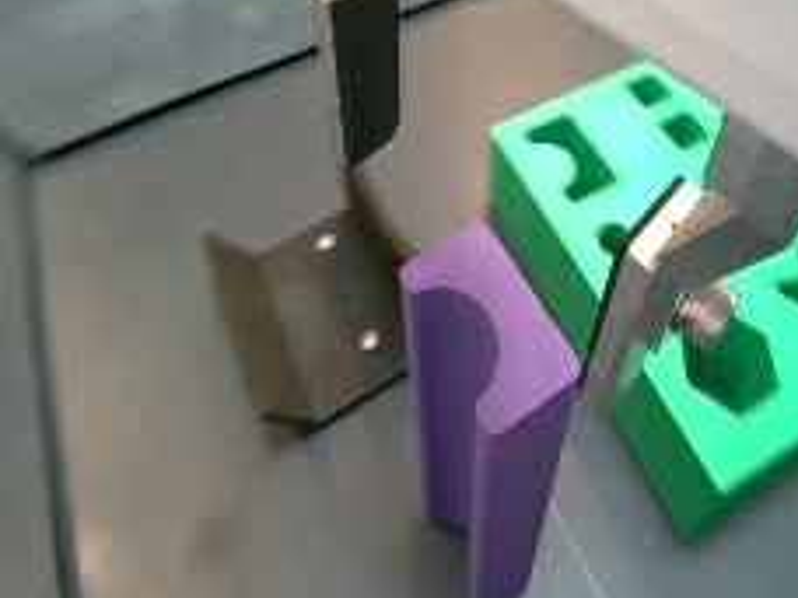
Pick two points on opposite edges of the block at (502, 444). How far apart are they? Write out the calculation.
Real size ≈ 15.1 cm
Edges: (478, 225), (519, 593)
Size in pixels = sqrt((519 - 478)^2 + (593 - 225)^2) = 370 px
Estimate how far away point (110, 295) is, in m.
0.384
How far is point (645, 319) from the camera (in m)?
0.112
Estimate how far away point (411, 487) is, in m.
0.315
